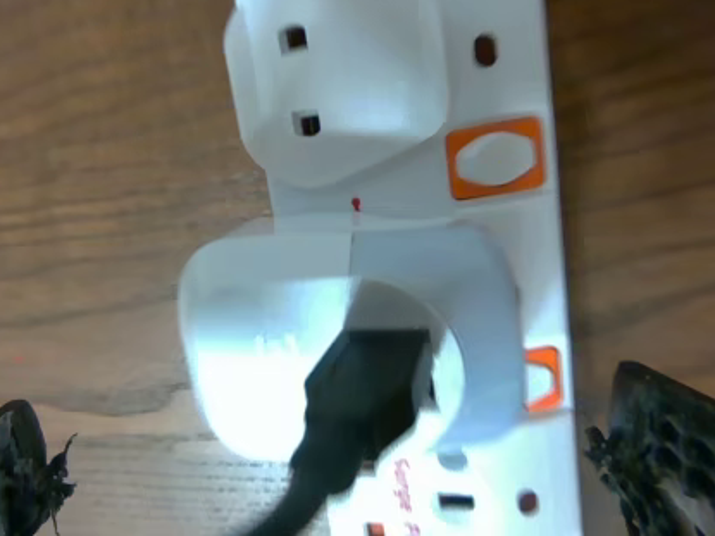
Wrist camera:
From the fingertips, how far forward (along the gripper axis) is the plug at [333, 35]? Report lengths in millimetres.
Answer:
57
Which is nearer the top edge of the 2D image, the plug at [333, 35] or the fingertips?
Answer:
the plug at [333, 35]
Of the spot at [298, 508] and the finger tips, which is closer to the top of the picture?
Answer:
the finger tips
